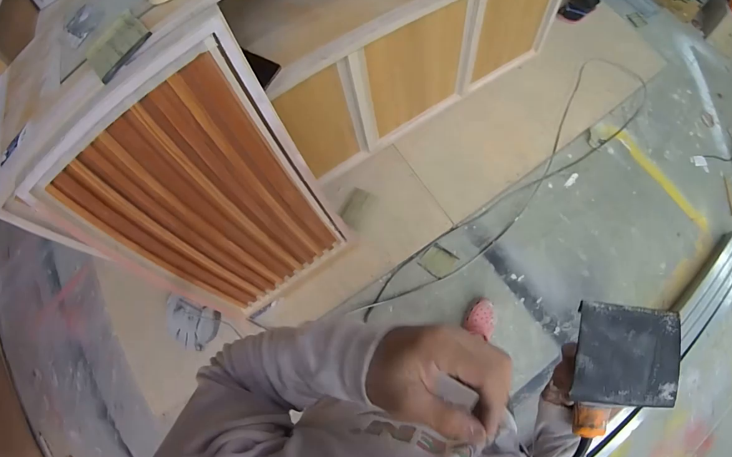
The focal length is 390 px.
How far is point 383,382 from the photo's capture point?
0.775ft

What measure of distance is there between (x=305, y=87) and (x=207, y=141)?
330mm

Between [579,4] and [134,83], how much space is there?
195.9 cm

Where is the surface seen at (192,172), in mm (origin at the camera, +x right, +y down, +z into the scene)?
(-351, -101, 706)

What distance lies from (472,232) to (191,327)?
1.137 meters

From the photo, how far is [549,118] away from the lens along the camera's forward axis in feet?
4.629

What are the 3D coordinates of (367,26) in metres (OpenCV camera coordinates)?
(-0.009, -0.461, 0.795)

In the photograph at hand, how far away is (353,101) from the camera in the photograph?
1014 mm

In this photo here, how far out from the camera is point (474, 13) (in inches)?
36.44

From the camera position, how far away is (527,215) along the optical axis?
142.3 cm

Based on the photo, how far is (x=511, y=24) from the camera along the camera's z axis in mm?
1091

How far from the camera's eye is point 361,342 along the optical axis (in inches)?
10.04

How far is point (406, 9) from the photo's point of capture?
2.617ft

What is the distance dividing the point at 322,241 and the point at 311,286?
0.206 m

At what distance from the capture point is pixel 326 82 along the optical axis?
2.956 feet

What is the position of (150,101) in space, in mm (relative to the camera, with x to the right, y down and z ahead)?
(-370, -195, 544)

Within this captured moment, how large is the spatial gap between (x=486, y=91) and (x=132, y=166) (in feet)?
4.161

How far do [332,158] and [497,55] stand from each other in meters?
0.707
